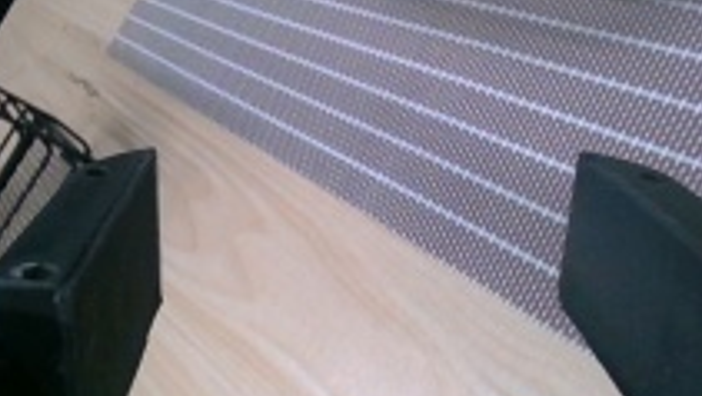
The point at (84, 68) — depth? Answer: approximately 0.399 meters
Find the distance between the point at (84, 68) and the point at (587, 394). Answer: approximately 0.328 meters
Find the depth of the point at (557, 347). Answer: approximately 0.181 meters
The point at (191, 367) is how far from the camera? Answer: approximately 0.257 meters
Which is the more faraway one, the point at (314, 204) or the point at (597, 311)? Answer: the point at (314, 204)
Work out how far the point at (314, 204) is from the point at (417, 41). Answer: approximately 0.065 meters
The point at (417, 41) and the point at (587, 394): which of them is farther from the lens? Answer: the point at (417, 41)
